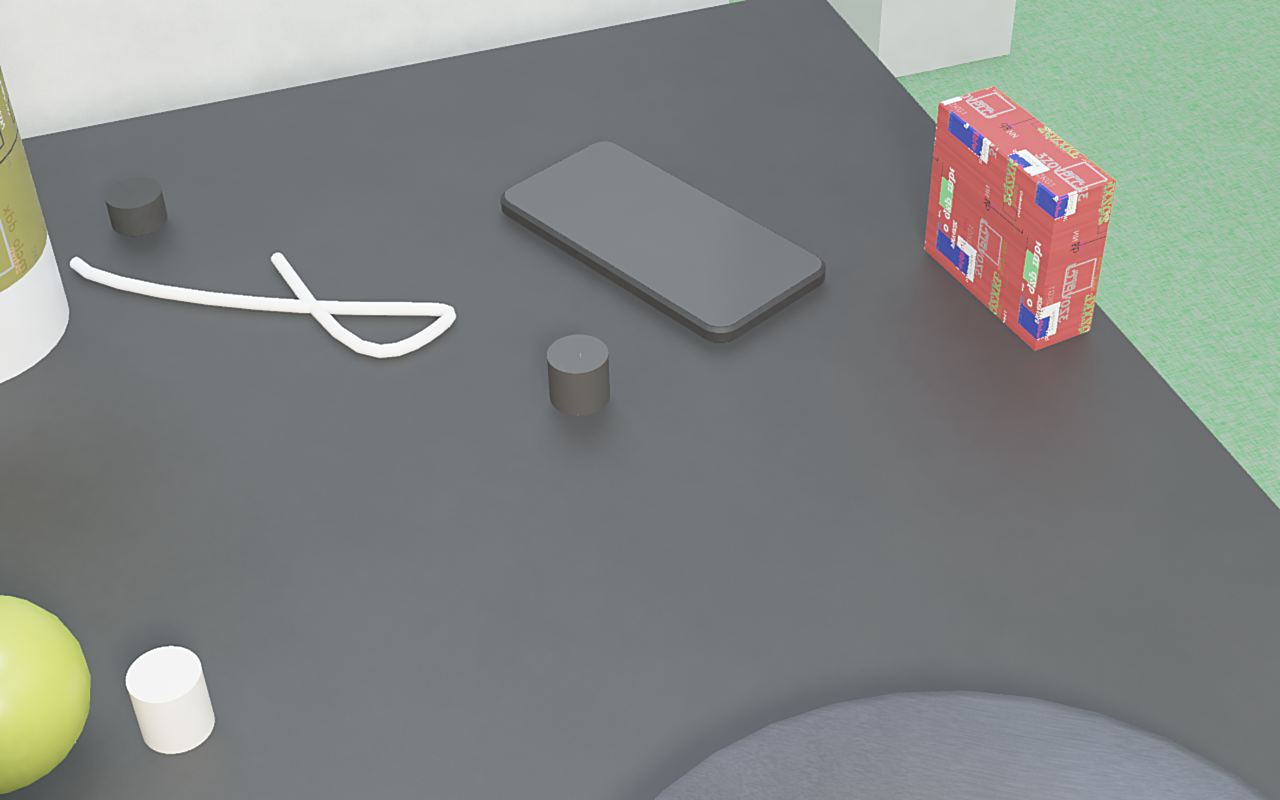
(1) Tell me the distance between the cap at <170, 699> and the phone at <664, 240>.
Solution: 312 mm.
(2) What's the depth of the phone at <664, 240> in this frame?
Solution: 794 mm.
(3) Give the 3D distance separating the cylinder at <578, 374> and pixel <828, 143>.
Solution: 224 mm.
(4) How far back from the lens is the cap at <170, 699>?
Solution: 582 mm.
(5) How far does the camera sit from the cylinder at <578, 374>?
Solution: 707 mm.
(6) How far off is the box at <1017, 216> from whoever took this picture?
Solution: 724 mm.
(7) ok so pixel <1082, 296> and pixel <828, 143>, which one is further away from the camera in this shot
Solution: Pixel <828, 143>.
